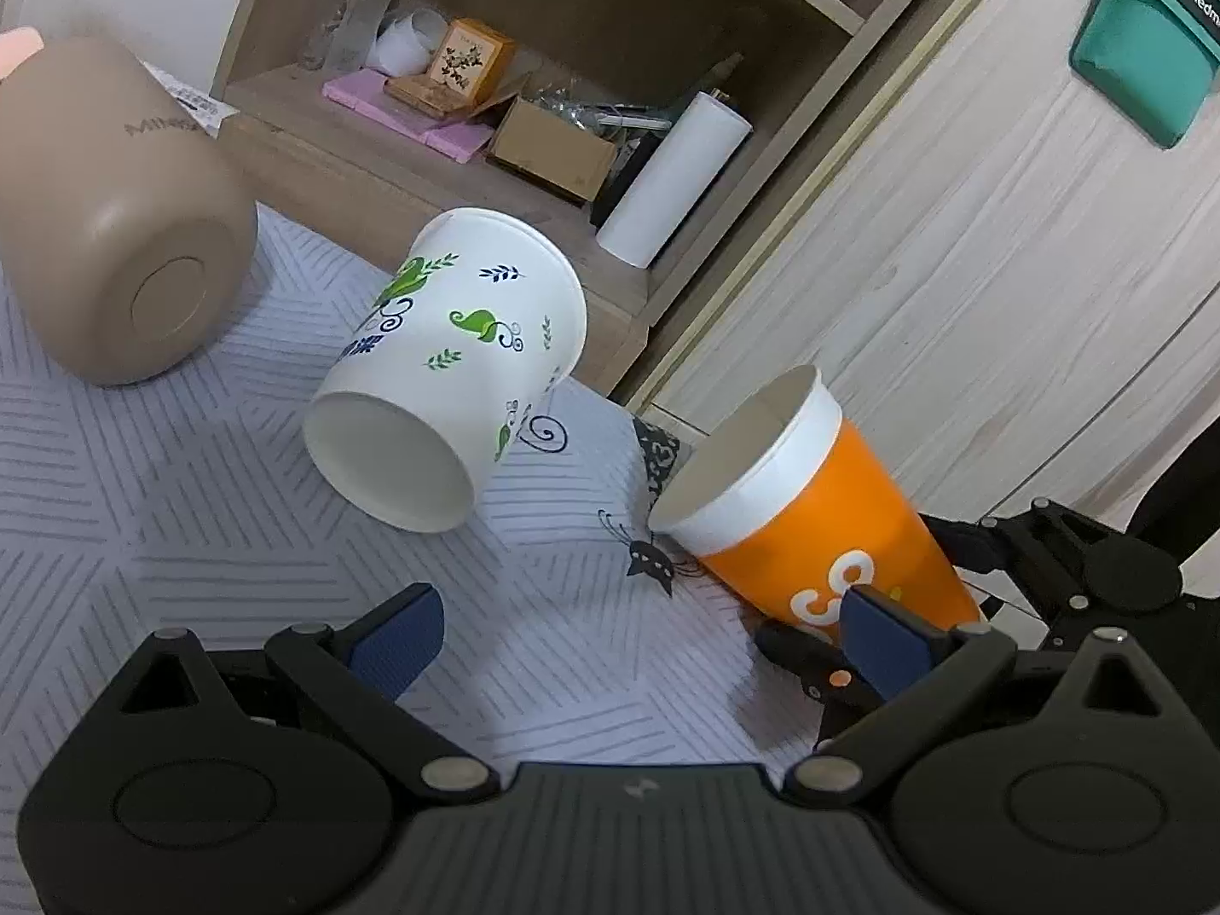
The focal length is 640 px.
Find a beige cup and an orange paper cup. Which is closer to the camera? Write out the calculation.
Beige cup: at (119, 220), depth ≈ 10.2 cm
Orange paper cup: at (783, 501), depth ≈ 18.8 cm
Compare the depths: 10.2 < 18.8
Closer: beige cup
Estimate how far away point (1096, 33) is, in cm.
29.7
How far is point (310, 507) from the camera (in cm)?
16.2
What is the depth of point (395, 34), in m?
0.554
